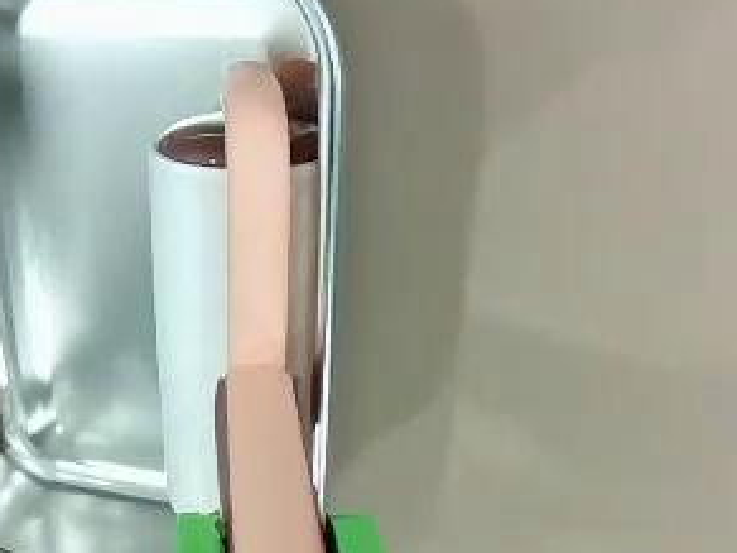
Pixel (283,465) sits 148 millimetres from the camera.
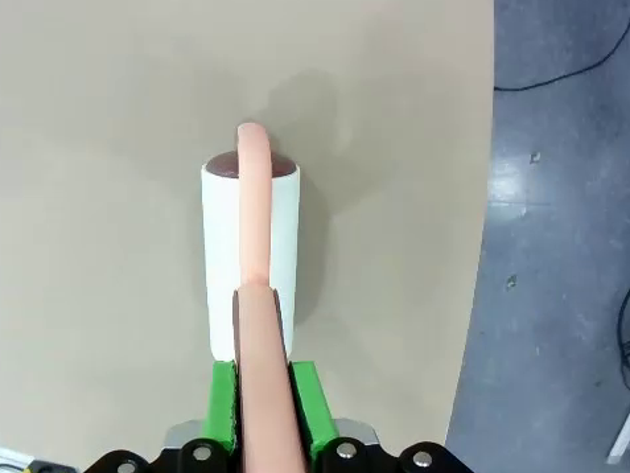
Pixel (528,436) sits 1388 millimetres from the camera.
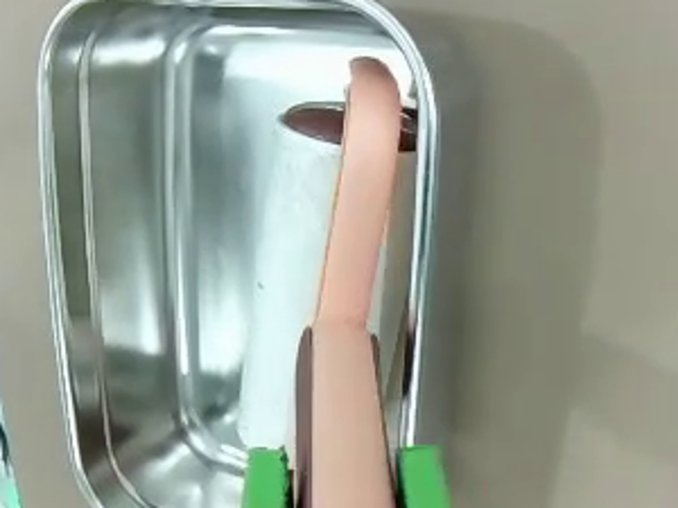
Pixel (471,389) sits 256 millimetres from the camera.
